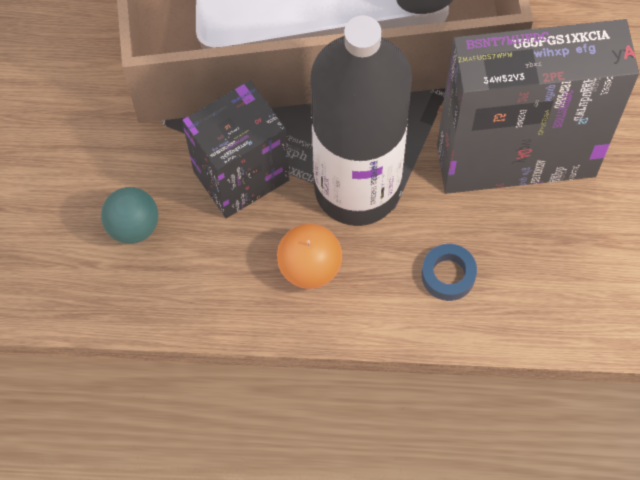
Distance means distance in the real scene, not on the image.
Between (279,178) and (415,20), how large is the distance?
208 millimetres

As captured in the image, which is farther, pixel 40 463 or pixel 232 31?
pixel 40 463

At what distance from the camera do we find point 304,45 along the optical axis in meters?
1.36

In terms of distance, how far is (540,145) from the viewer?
1352 millimetres

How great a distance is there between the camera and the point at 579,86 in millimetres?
1246

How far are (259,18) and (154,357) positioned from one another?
0.37 metres

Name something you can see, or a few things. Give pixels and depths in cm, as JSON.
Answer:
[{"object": "bottle", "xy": [359, 123], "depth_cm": 120.9}]

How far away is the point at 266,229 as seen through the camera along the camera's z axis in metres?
1.42

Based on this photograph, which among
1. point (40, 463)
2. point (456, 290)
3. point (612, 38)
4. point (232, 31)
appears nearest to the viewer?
point (612, 38)

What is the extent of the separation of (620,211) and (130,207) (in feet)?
1.61

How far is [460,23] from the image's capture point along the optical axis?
137.2 cm

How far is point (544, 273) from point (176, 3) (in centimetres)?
48.8

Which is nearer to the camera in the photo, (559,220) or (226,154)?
(226,154)

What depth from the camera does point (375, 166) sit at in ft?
4.25

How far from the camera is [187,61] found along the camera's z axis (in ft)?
4.47

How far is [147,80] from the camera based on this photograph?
4.555 ft

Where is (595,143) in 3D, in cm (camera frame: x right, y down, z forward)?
(26.6, -9.3, 136.3)

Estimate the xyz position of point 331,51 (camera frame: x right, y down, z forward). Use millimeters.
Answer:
(10, -160, 1198)
